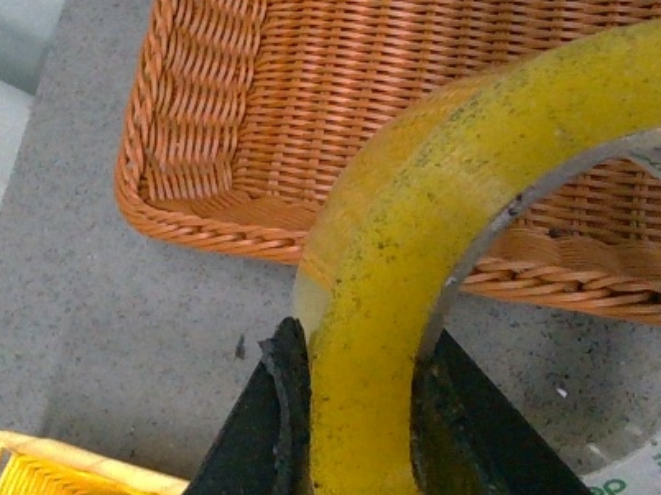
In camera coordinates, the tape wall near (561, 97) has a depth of 9cm.
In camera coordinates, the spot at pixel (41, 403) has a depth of 39cm.
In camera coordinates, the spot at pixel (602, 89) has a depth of 9cm.
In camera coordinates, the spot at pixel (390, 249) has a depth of 9cm.
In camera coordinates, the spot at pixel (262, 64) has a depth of 37cm.
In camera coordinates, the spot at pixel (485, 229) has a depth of 9cm.
